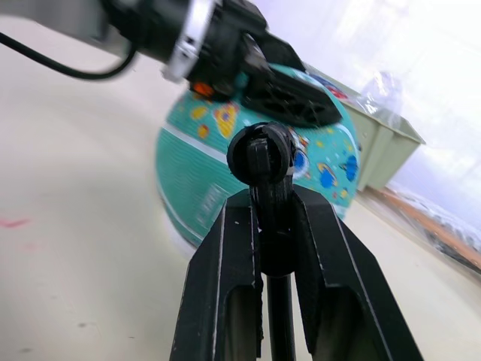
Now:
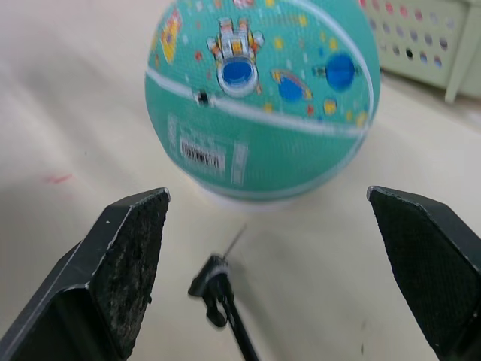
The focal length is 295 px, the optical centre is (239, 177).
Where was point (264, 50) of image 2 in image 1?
[309, 146]
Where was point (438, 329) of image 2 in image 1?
on the gripper
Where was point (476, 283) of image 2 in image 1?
on the gripper
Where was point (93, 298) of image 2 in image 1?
on the gripper
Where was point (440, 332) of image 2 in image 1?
on the gripper
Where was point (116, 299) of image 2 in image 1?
on the gripper
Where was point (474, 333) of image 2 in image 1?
on the gripper
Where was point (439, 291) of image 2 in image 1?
on the gripper
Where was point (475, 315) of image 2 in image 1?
on the gripper
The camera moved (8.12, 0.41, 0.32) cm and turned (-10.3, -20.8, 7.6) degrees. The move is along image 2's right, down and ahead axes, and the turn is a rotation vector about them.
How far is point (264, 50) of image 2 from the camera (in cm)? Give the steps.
In image 1: (309, 146)
Lens distortion: small
Without the rotation = (309, 146) rotated by (10.3, 20.8, -7.6) degrees = (435, 60)
Disparity in x = 435 − 264 = 171 px
Pixels from centre = 435 − 239 = 196 px
Depth = (focal length × move right − pixels from centre × move ahead) ÷ disparity = (295 × 8.12 − 196 × 0.32) ÷ 171 = (2395.4 − 62.72) ÷ 171 = 2332.68 ÷ 171 = 13.6 cm
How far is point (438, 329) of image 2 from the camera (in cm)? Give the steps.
In image 1: it moves with the camera, so can't triangulate
Depth ≈ 6.7 cm
